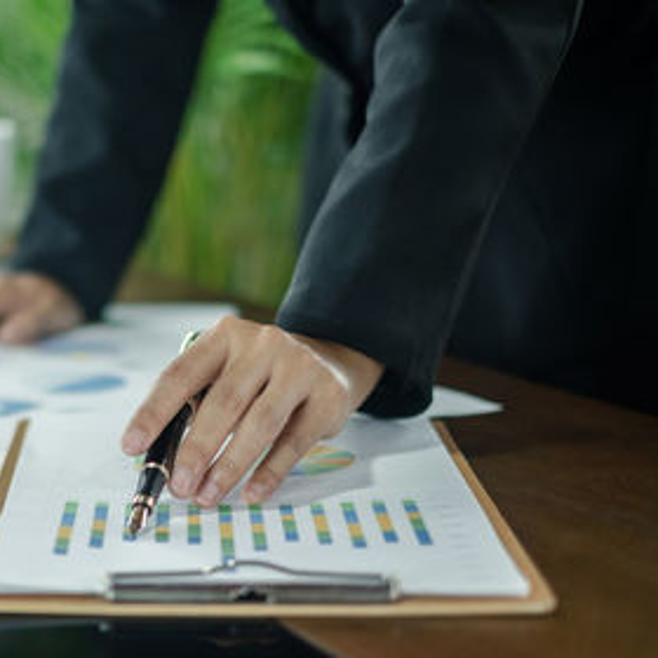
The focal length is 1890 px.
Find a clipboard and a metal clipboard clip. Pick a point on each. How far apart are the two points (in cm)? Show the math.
Clipboard: pixel (250, 609), depth: about 70.7 cm
Metal clipboard clip: pixel (250, 588), depth: about 71.3 cm
Offset across the image: about 0.7 cm
Depth offset = 71.3 - 70.7 = 0.6 cm
Total distance = sqrt(offset across the image^2 + depth offset^2) = sqrt(0.7^2 + 0.6^2) = 0.9 cm
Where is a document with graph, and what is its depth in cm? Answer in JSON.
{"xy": [292, 529], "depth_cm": 77.8}
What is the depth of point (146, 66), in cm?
131.7
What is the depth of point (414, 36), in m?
0.92
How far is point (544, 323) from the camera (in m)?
1.21
